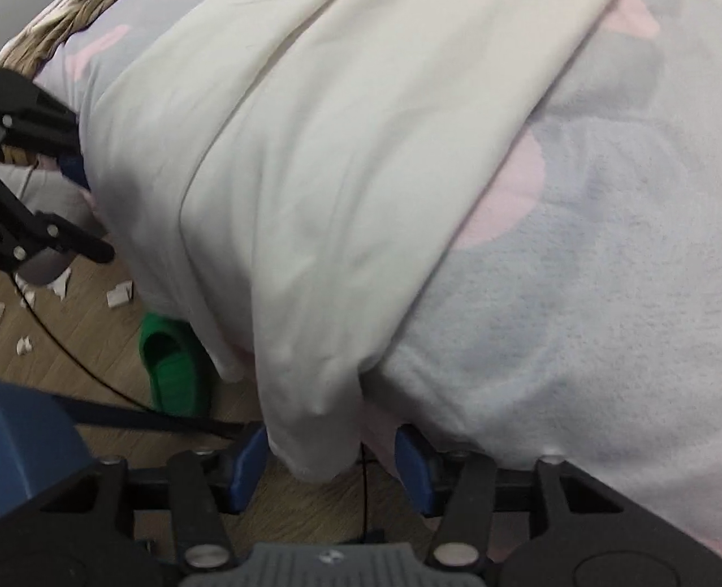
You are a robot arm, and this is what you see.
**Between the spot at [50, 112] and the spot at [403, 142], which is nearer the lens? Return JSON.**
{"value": "spot at [403, 142]"}

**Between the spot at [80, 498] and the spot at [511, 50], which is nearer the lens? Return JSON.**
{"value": "spot at [80, 498]"}

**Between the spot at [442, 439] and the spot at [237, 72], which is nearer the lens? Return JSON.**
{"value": "spot at [442, 439]"}

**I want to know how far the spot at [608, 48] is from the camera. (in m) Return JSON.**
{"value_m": 0.133}

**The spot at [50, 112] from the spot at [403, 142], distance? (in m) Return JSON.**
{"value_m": 0.215}

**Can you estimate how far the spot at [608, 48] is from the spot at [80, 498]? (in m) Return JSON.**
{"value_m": 0.227}

